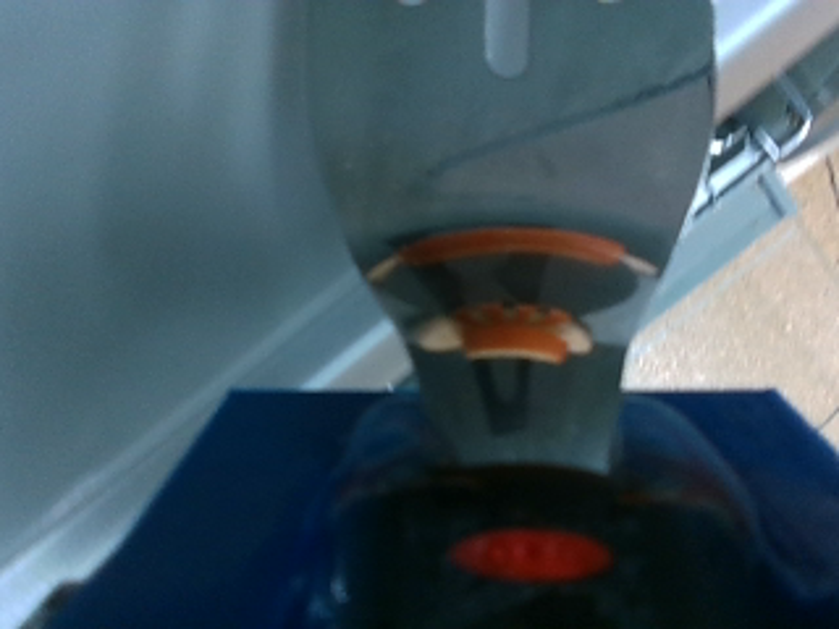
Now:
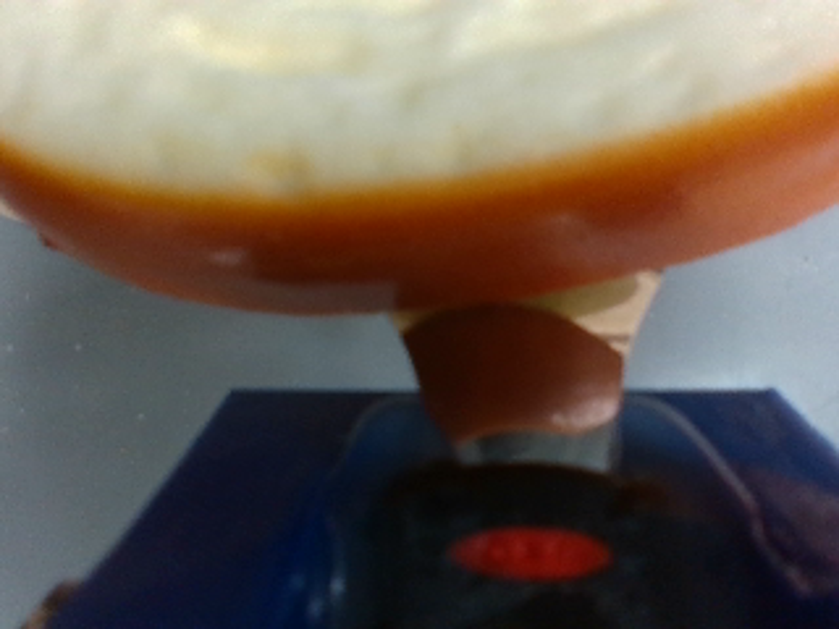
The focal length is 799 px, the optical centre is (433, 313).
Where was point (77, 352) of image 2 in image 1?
out of view
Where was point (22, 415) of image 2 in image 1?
out of view
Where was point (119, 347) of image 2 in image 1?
out of view
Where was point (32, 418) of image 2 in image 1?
out of view
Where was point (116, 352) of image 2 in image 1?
out of view
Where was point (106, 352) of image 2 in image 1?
out of view
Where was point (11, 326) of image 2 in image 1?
out of view
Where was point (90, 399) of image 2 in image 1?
out of view
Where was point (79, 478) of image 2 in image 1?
out of view
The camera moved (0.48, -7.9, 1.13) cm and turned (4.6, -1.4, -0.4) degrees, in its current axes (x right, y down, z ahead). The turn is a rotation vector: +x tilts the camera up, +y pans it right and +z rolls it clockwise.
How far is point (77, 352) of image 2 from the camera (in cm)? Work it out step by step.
Same point in image 1: out of view, so can't triangulate
Estimated depth ≈ 11.7 cm
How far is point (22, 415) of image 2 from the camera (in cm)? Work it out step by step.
Same point in image 1: out of view, so can't triangulate
Estimated depth ≈ 11.7 cm
